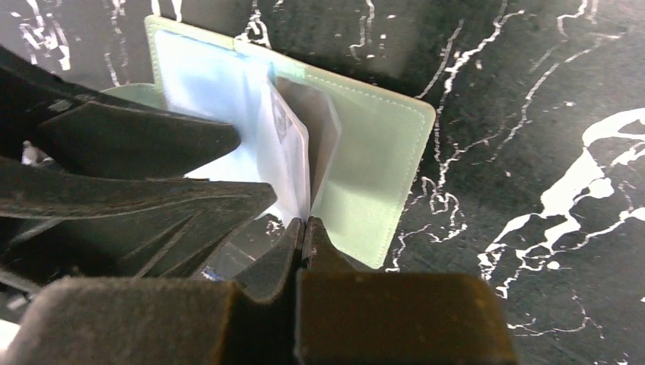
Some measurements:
### What's the spatial distance between point (20, 106) and point (74, 272)? Use millimetres. A rough figure will do.
70mm

### Distance of point (468, 54) from the lens? Use millimetres. A rough figure will do.
118mm

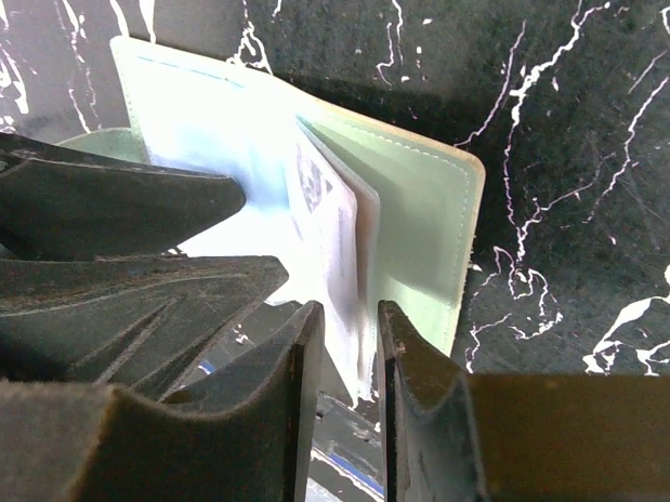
### What's the spatial distance between point (598, 196) and point (477, 69)? Use millimetres. A rough figure will do.
47mm

### Distance of point (370, 88) from the lens? Use millimetres. A rough figure will do.
141mm

